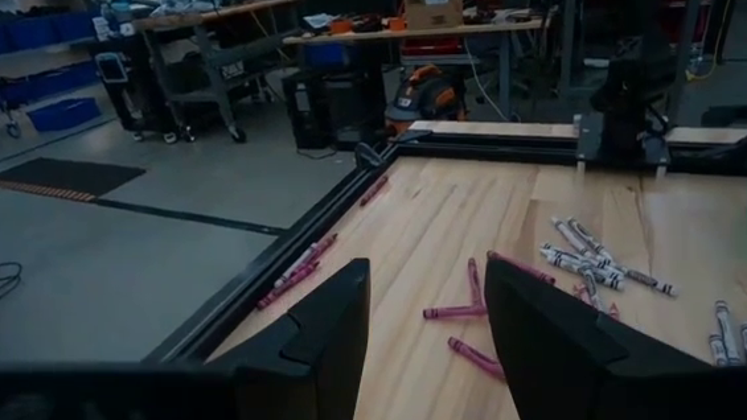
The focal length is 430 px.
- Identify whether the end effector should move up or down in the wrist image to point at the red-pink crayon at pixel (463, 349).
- down
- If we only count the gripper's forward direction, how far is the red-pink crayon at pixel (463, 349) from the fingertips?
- 21.7 cm
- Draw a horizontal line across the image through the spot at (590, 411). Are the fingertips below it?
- no
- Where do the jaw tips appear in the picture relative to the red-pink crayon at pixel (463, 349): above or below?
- above
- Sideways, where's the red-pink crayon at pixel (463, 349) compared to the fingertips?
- right: 4.8 cm
